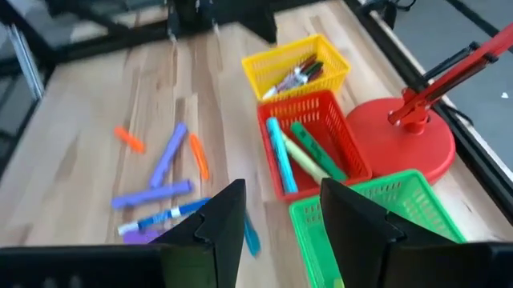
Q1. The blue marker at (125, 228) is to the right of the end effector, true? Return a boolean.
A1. false

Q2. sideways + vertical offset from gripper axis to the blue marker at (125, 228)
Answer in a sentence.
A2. To center the blue marker at (125, 228) on the tool axis, the gripper moves 19.9 centimetres left and 17.8 centimetres down.

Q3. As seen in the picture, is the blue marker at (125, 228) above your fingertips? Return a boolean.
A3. False.

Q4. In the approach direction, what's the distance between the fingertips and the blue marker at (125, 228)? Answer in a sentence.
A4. The forward distance from the fingertips along the gripper's axis to the blue marker at (125, 228) is 19.3 centimetres.

